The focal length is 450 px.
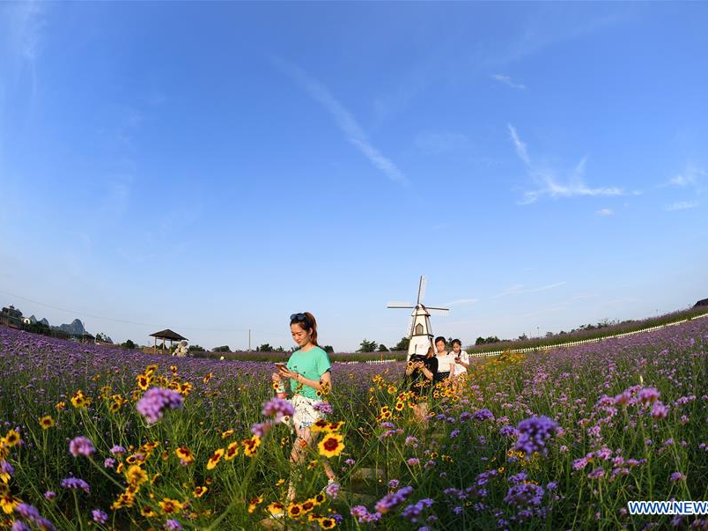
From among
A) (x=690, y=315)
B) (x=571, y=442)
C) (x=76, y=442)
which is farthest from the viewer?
(x=690, y=315)

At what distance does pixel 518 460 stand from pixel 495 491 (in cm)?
30

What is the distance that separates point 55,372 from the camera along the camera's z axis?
6.10m

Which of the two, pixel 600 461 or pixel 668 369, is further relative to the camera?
pixel 668 369

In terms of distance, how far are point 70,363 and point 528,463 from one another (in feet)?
21.9

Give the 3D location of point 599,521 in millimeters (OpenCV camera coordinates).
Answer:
(1343, 1404, 2412)

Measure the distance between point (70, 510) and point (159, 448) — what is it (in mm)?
1213

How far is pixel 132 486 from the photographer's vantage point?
7.57 feet

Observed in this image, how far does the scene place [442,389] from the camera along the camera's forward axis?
6.28 m

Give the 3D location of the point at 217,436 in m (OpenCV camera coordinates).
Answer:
(-1.48, 1.87, 4.98)

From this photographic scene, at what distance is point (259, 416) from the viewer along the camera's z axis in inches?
212

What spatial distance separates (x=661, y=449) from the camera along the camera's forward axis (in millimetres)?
3077

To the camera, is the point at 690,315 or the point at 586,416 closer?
the point at 586,416

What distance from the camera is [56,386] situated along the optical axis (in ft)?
19.2

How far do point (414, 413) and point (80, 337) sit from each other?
2655 cm

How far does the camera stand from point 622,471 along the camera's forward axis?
2459mm

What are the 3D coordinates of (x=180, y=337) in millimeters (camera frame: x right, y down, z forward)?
(-11889, 4981, 31345)

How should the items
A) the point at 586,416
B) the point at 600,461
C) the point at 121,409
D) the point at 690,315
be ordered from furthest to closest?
1. the point at 690,315
2. the point at 121,409
3. the point at 586,416
4. the point at 600,461

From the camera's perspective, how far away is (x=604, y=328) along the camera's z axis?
25893mm

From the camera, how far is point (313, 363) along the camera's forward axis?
4.82m

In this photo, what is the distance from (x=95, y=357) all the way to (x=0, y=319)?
21939mm

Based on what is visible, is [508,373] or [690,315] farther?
[690,315]

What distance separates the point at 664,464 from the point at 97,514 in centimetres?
380
